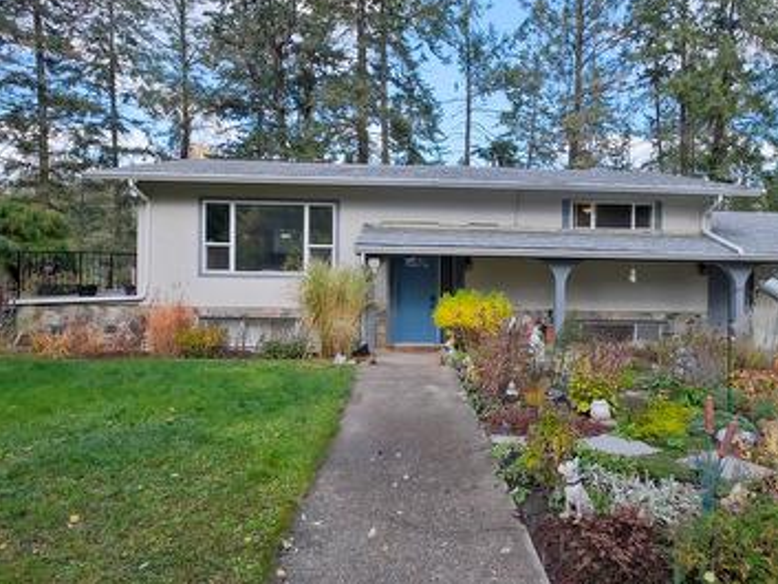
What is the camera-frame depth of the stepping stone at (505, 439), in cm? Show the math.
Edges: (489, 438), (524, 439)
True span across the line of sight ≈ 30.9 cm
Span in pixels = √((524 - 489)² + (439 - 438)²) = 35 px
Focal length ≈ 590 px
Depth = focal length × true span / span in pixels = 590 × 30.9 / 35 = 520.9 cm
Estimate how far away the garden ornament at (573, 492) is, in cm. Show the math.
Edges: (574, 457), (578, 519)
True span across the line of sight ≈ 35.9 cm
Span in pixels = √((578 - 574)² + (519 - 457)²) = 62 px
Depth = focal length × true span / span in pixels = 590 × 35.9 / 62 = 341.6 cm
